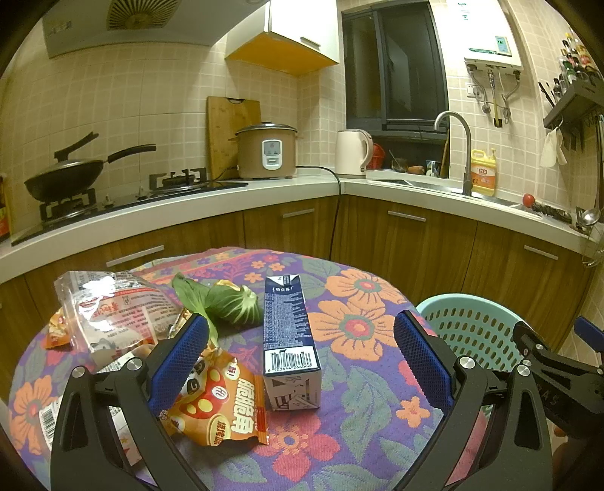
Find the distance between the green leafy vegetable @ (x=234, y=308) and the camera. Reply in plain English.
That's 0.237 metres.

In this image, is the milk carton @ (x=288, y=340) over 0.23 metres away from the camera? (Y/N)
N

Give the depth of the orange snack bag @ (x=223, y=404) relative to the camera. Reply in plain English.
That's 0.128 metres.

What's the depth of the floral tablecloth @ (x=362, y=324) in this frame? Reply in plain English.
Approximately 0.252 metres.

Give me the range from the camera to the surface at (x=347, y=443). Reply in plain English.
Looks like 0.124 metres.

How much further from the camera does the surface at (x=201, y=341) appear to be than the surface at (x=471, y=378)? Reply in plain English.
Around 0.046 metres deeper.

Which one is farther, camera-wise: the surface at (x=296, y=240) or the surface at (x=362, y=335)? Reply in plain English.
My answer is the surface at (x=296, y=240).

